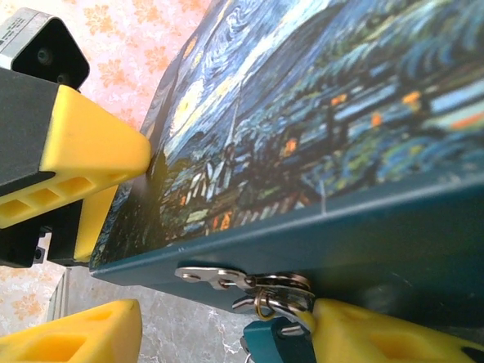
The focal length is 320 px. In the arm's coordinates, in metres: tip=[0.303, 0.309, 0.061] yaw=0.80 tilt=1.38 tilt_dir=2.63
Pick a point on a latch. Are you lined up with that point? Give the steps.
Latch: pixel (214, 278)
Where the gripper would land, going straight down: (263, 326)
Gap right in the picture ≈ 0.018 m (measured in the arm's xy plane; from this camera angle, the point appears left of the landing spot)
Gap up in the picture ≈ -0.004 m
Picture right, in the arm's axes = (cos(yaw), sin(yaw)) = (cos(0.80), sin(0.80)) = (0.697, 0.717)
Picture up, in the arm's axes = (-sin(yaw), cos(yaw)) = (-0.717, 0.697)
Move = gap right * picture right + gap up * picture up = 0.018 * (0.697, 0.717) + (-0.004) * (-0.717, 0.697) = (0.015, 0.010) m
Goal = tip + move = (0.303, 0.309) + (0.015, 0.010) = (0.318, 0.319) m
Length of the move = sqrt(0.015^2 + 0.010^2) = 0.018 m
Lined up (within 0.02 m)? 0.018 < 0.02, so yes
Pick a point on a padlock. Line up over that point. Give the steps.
Padlock: pixel (275, 360)
Where the gripper would land, going straight down: (263, 326)
Gap right in the picture ≈ -0.002 m
Gap up in the picture ≈ -0.008 m
Picture right, in the arm's axes = (cos(yaw), sin(yaw)) = (cos(0.80), sin(0.80)) = (0.697, 0.717)
Picture up, in the arm's axes = (-sin(yaw), cos(yaw)) = (-0.717, 0.697)
Move = gap right * picture right + gap up * picture up = -0.002 * (0.697, 0.717) + (-0.008) * (-0.717, 0.697) = (0.004, -0.007) m
Goal = tip + move = (0.303, 0.309) + (0.004, -0.007) = (0.307, 0.302) m
Length of the move = sqrt(0.004^2 + (-0.007)^2) = 0.008 m
Lined up before moving (within 0.02 m)? 0.008 < 0.02, so yes
